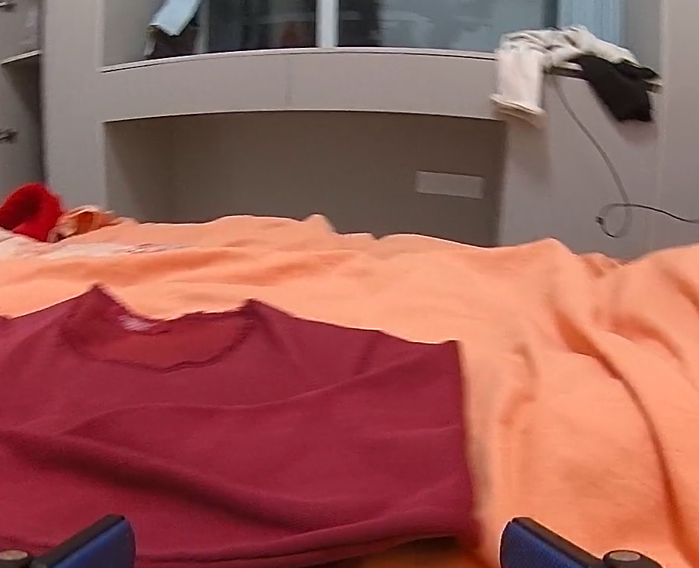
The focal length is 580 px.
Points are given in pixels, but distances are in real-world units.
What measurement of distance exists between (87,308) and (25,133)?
7.111 feet

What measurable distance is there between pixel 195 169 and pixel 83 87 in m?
0.648

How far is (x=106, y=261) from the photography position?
59.9cm

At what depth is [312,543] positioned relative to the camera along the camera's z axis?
7.84 inches

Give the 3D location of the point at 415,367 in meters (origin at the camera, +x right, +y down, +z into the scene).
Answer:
(0.040, 0.050, 0.345)

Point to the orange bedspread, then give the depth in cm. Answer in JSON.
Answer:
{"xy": [659, 387], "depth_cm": 28.9}

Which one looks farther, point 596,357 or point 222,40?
point 222,40

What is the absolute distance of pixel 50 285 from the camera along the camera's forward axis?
0.552 metres

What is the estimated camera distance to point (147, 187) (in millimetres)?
2206

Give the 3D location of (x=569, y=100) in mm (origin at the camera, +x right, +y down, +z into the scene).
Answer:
(653, -571, 1579)

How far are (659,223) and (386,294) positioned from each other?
1.437 meters

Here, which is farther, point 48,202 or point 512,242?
point 512,242

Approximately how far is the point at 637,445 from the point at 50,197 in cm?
141.0

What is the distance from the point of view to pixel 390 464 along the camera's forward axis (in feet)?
0.868

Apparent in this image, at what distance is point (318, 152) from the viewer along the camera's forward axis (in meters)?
2.291

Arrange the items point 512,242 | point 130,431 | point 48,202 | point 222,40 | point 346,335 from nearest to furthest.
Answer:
point 130,431, point 346,335, point 48,202, point 512,242, point 222,40

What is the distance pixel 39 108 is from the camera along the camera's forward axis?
7.172ft

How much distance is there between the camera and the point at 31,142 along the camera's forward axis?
2177 millimetres
